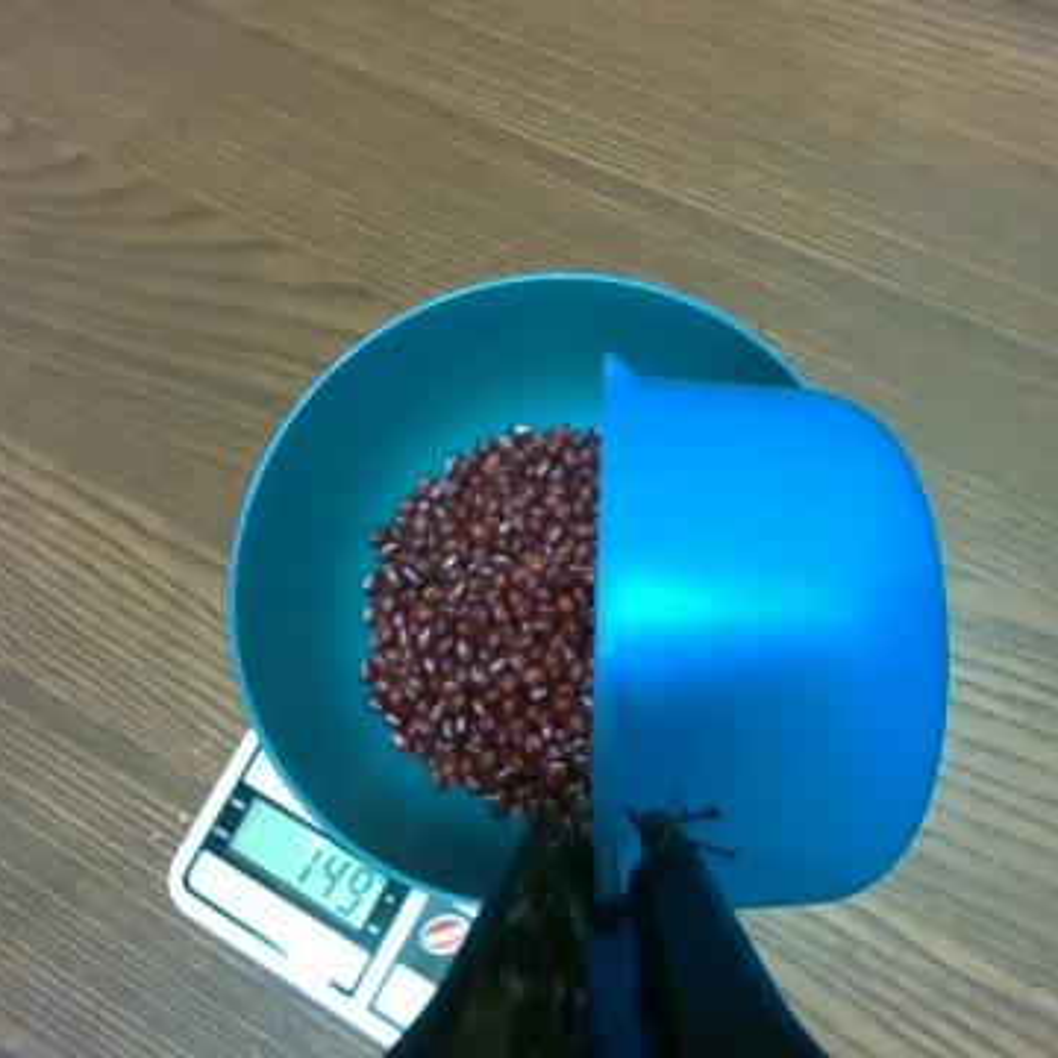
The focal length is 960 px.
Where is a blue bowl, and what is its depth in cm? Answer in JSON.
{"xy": [480, 362], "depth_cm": 28.9}
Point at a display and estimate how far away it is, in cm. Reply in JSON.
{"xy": [330, 880], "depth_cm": 30.3}
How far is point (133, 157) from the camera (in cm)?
40.3
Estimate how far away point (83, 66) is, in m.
0.418
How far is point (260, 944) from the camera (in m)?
0.301
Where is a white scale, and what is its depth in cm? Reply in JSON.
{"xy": [357, 936], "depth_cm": 29.8}
